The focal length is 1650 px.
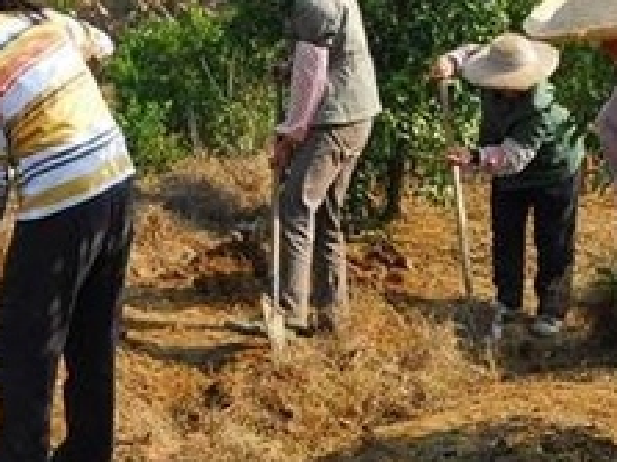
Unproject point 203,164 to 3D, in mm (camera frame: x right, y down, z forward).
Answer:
(-736, -466, 11542)

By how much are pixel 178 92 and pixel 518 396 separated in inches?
404

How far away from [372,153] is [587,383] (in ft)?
9.89

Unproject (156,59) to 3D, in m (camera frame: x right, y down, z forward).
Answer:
(-1.58, -1.78, 17.07)

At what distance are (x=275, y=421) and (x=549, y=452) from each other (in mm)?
1534

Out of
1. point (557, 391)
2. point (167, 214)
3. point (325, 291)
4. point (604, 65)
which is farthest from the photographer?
point (167, 214)

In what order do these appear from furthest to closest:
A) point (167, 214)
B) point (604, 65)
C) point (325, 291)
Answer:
point (167, 214)
point (325, 291)
point (604, 65)

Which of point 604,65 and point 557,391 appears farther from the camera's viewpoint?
point 557,391

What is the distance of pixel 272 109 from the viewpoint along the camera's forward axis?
43.4ft

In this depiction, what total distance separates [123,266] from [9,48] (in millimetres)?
813

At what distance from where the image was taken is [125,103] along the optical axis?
17.7m

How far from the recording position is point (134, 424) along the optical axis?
630cm

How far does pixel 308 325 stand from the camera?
745cm

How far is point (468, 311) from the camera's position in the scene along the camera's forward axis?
315 inches

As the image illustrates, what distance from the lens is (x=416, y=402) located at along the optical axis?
21.9 ft

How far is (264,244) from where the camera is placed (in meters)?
8.65

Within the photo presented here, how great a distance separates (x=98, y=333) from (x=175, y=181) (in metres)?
5.65

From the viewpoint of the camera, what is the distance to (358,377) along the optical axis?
6.82 m

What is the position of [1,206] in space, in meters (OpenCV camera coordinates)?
(-0.92, -0.07, 4.94)

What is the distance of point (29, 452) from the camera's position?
5.21 metres

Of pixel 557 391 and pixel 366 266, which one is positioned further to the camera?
pixel 366 266

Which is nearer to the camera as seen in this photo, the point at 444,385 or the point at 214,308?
the point at 444,385

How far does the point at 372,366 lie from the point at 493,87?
1350mm
